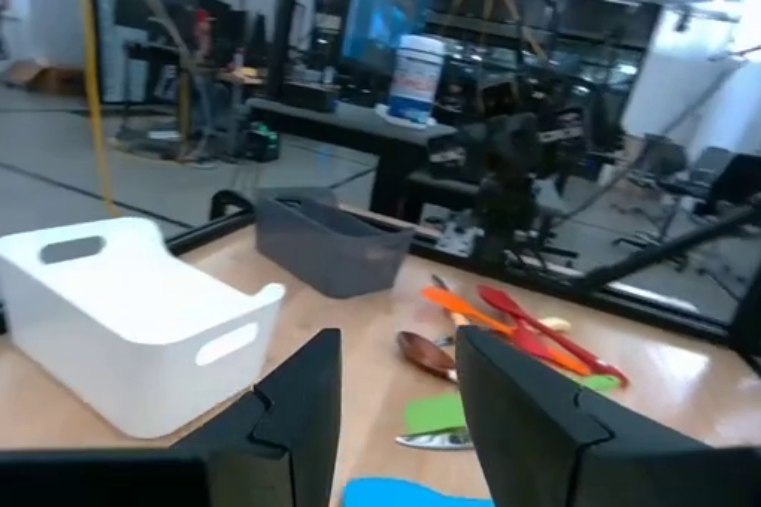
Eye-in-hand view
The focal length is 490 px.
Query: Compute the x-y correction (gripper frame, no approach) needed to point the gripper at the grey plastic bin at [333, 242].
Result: 3.0 centimeters left, then 11.3 centimeters down.
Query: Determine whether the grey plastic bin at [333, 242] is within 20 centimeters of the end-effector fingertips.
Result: No.
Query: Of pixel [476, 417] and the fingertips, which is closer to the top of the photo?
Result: The fingertips.
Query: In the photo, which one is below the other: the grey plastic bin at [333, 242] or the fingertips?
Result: The fingertips.
